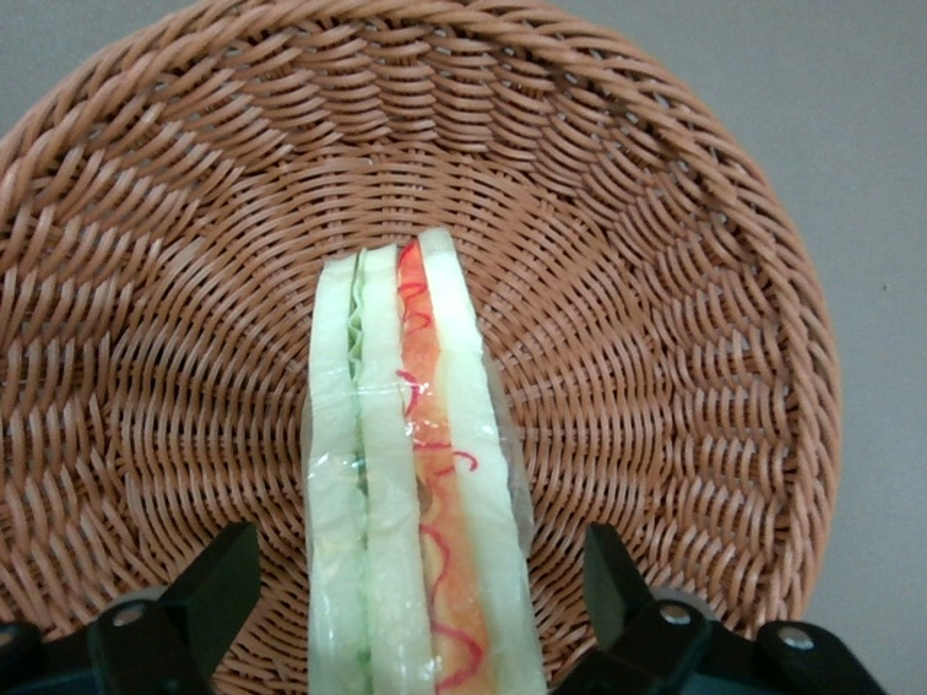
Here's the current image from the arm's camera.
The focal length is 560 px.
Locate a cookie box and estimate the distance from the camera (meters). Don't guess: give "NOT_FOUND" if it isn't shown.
NOT_FOUND
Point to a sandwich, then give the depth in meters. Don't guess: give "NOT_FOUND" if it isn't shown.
[417, 479], 0.131 meters
